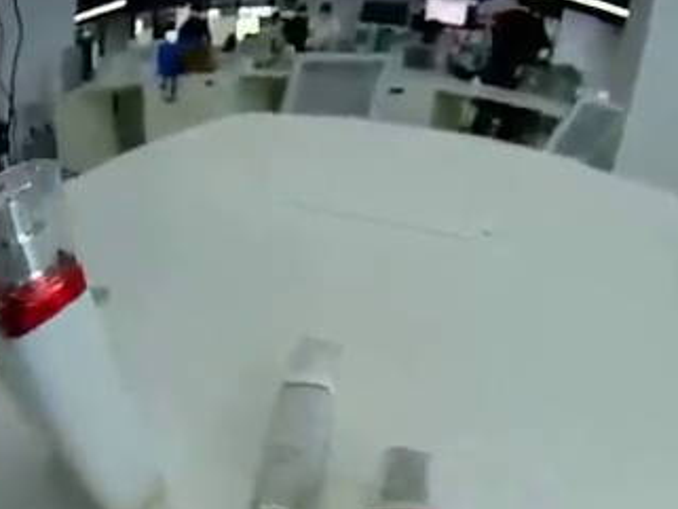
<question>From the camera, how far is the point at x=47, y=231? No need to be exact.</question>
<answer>around 13 cm</answer>
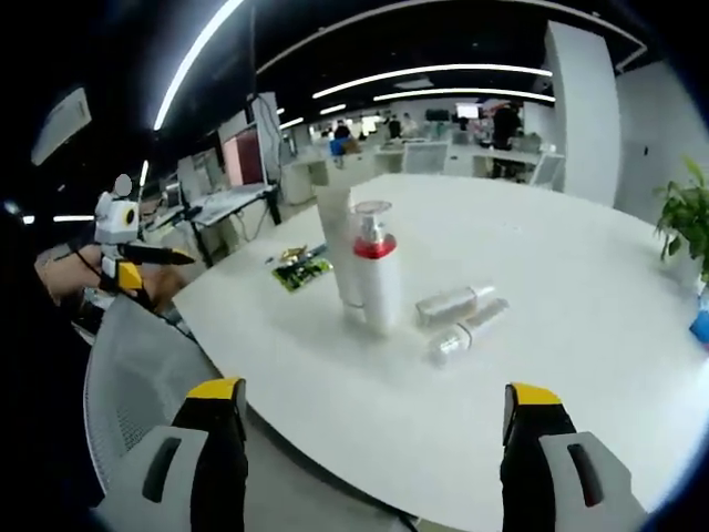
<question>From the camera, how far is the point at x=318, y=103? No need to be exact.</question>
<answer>around 444 cm</answer>
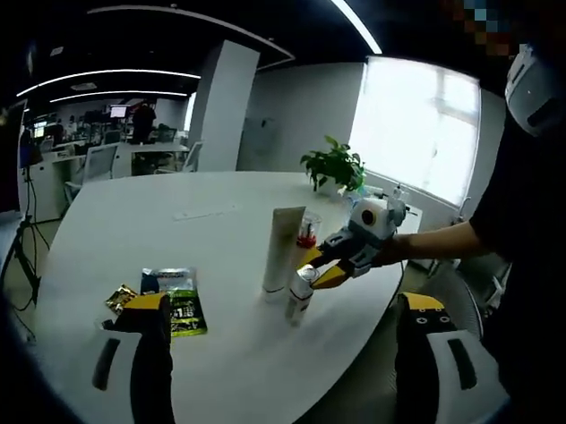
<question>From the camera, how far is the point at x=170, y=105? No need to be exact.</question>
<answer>around 467 cm</answer>
